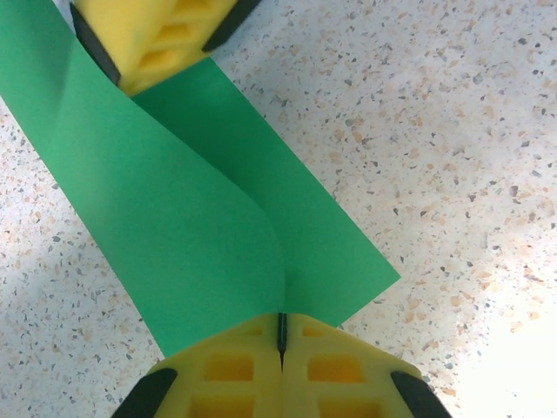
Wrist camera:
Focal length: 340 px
Which of these two is further from the camera: point <53, 197>, the paper @ <201, 200>? Reply in plain English.

Looks like point <53, 197>.

depth from camera for point <393, 149>
Reply in plain English.

The depth is 12.3 cm.

What is the Euclidean distance between the paper @ <201, 200> and point <458, 119>? Reply in plain English.

Around 10.0 cm.

